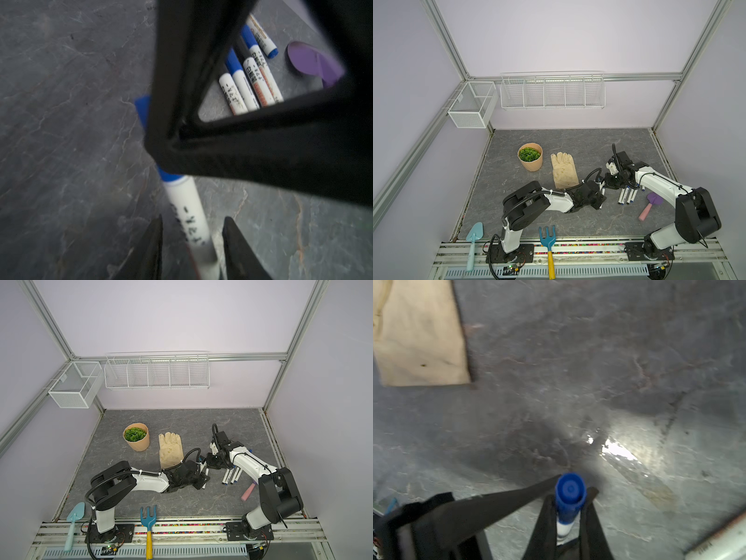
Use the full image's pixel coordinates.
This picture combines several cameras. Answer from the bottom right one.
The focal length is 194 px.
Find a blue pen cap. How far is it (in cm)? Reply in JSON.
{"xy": [570, 488], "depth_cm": 8.0}
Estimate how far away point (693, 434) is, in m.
0.122
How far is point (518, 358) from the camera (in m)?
0.158
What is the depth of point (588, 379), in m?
0.139
